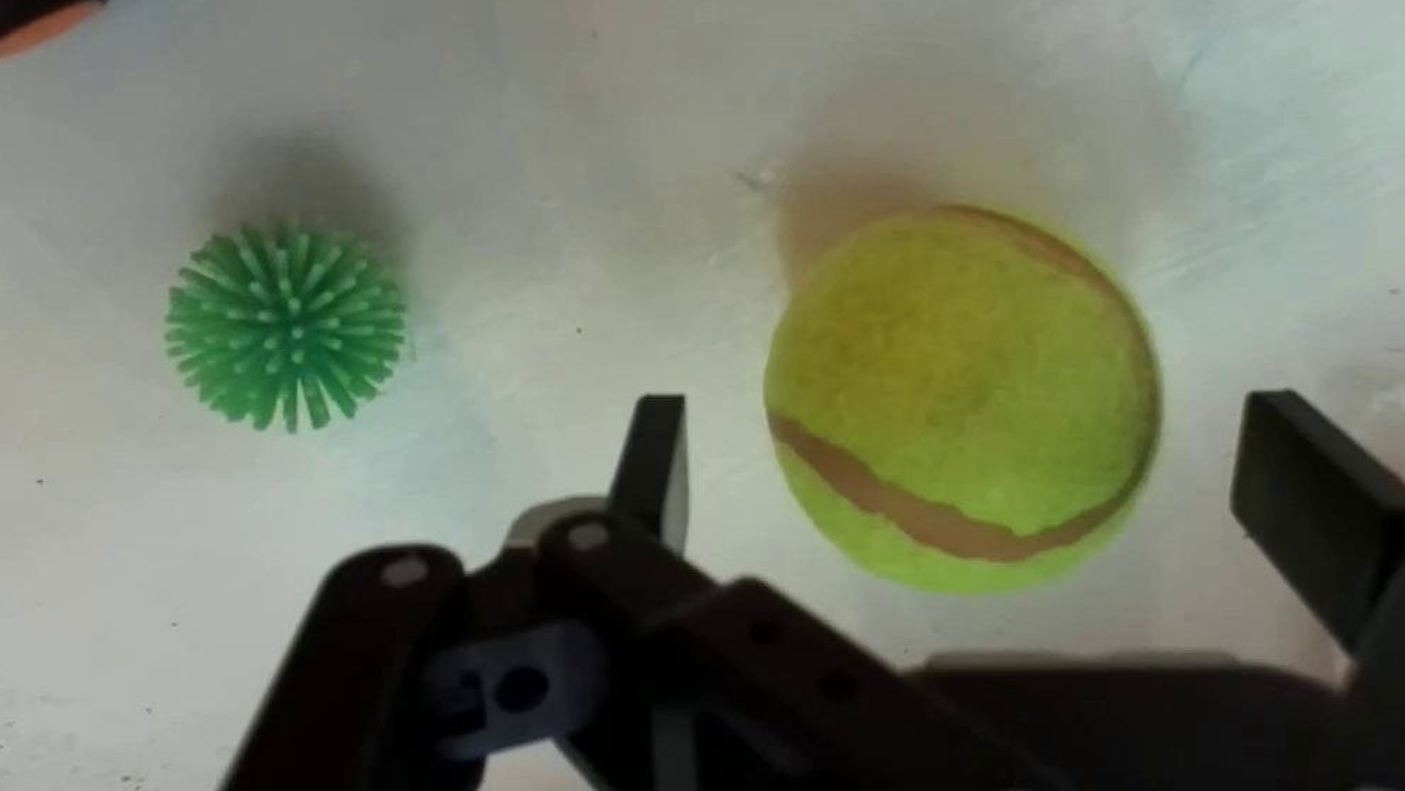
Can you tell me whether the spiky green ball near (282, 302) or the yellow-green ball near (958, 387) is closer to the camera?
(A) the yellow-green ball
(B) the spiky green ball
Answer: (A)
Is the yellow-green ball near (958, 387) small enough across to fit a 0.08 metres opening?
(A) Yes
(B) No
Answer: (A)
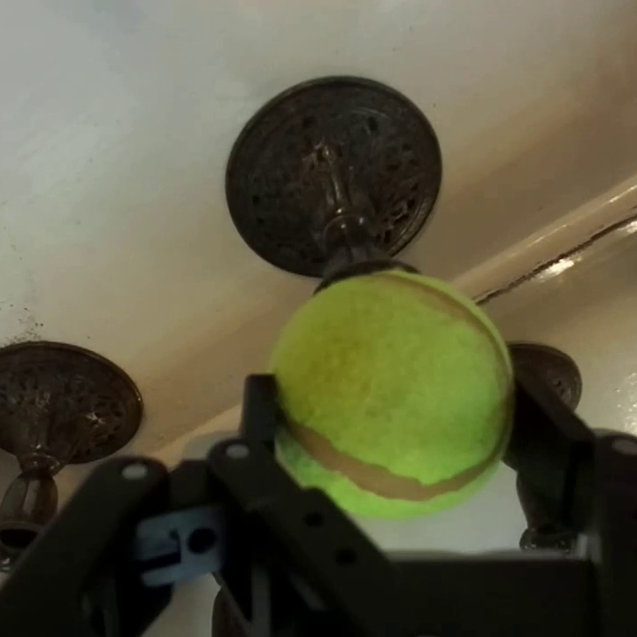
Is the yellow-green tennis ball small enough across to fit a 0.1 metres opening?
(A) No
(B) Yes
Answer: (B)
